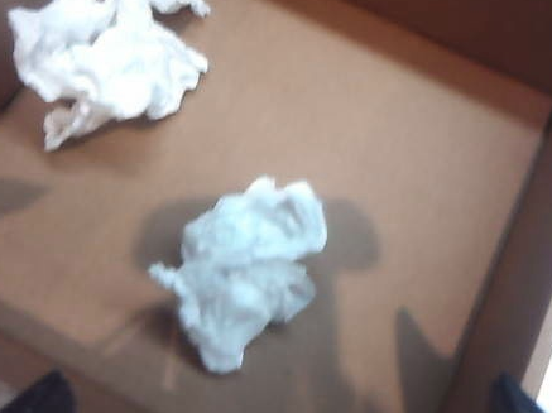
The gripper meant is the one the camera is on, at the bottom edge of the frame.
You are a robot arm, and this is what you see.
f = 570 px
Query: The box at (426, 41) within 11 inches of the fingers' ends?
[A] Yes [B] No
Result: [A] Yes
